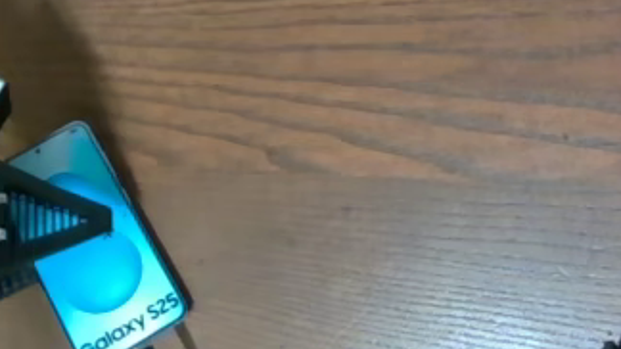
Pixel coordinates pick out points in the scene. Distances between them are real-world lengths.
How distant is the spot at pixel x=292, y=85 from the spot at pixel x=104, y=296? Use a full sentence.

The spot at pixel x=104, y=296 and the spot at pixel x=292, y=85 are 0.169m apart.

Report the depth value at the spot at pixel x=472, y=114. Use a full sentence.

The depth of the spot at pixel x=472, y=114 is 0.274m.

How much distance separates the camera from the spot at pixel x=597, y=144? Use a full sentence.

The spot at pixel x=597, y=144 is at a depth of 0.250m.

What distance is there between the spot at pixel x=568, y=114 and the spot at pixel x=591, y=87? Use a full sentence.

The Euclidean distance from the spot at pixel x=568, y=114 to the spot at pixel x=591, y=87 measures 0.013m.

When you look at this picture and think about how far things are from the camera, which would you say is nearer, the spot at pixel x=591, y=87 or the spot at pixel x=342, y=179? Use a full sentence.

Looking at the spot at pixel x=591, y=87 and the spot at pixel x=342, y=179, the camera sits closer to the spot at pixel x=591, y=87.

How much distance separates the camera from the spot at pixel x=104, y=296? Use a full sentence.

Relative to the camera, the spot at pixel x=104, y=296 sits at a depth of 0.363m.

